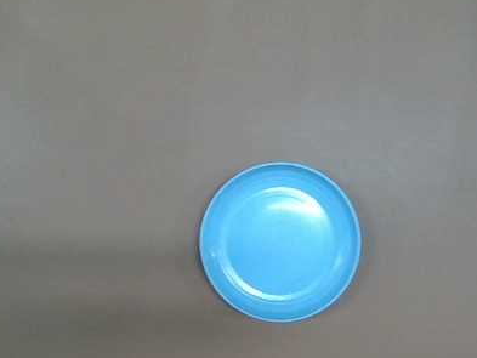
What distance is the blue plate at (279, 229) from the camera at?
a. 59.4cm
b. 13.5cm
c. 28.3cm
a. 59.4cm
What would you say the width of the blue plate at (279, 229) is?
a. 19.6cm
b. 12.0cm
a. 19.6cm
